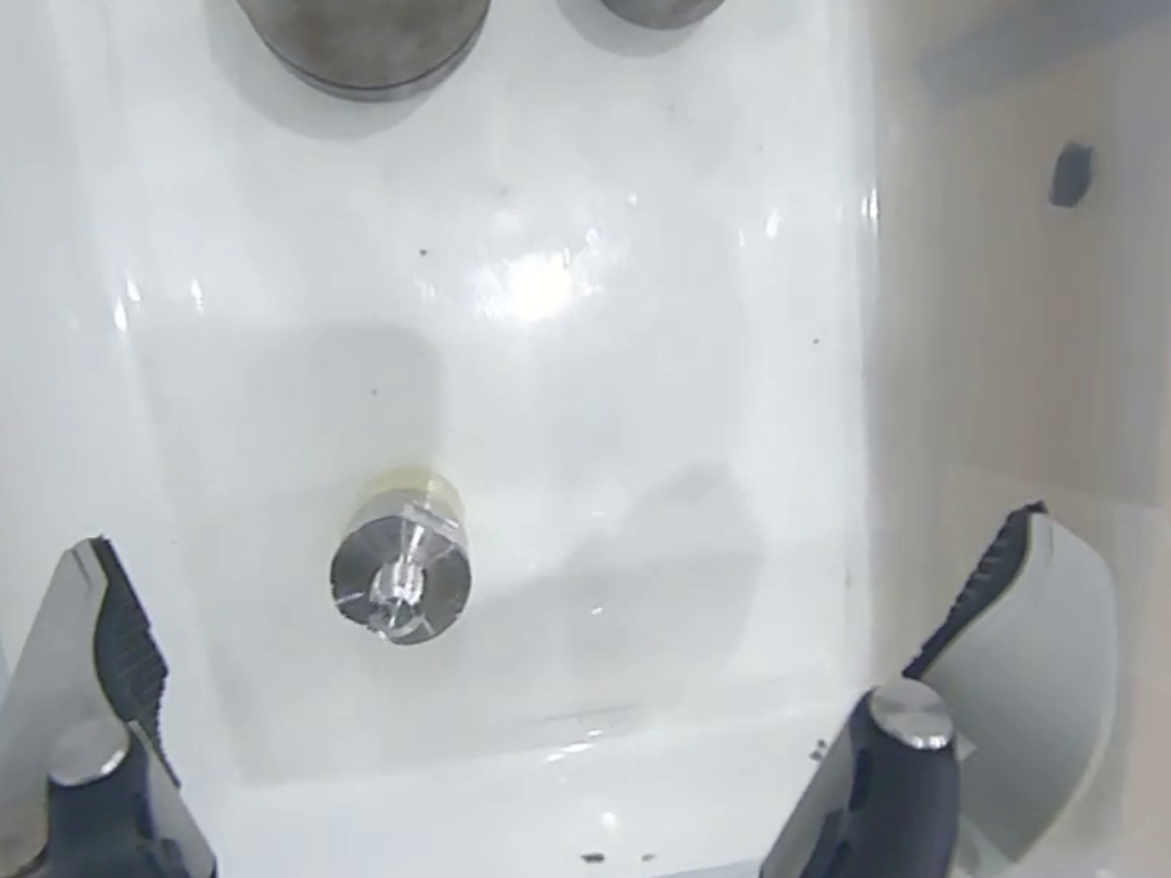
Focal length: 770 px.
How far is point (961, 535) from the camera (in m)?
0.165
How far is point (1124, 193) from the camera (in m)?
0.112
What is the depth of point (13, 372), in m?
0.163
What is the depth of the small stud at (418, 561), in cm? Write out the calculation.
Real span ≈ 2.4 cm
Endpoints: (329, 576), (467, 553)
Span in the image = √((467 - 329)² + (576 - 553)²) = 140 px
Depth = focal length × real span / span in the image = 770 × 2.4 / 140 = 13.2 cm
